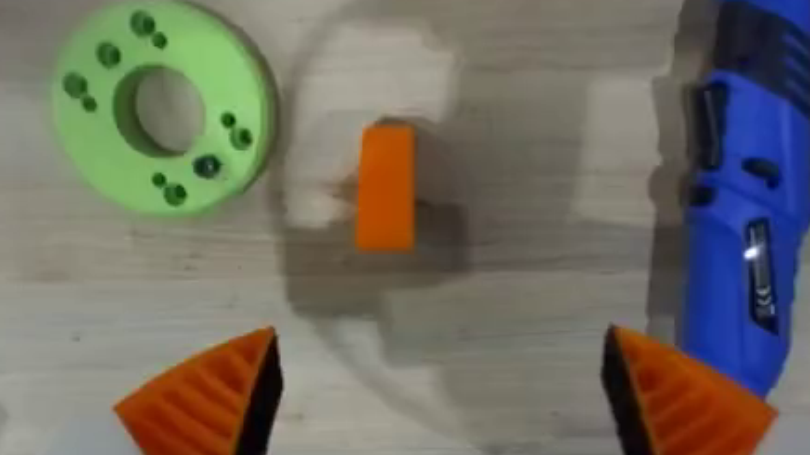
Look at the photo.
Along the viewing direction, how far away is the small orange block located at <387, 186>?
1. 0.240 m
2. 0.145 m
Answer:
1.
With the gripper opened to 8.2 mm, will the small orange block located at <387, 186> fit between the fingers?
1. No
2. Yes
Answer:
1.
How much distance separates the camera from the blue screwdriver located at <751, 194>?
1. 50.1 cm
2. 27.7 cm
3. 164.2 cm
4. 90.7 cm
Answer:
2.
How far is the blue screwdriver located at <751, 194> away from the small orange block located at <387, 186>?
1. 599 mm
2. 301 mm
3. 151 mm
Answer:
3.
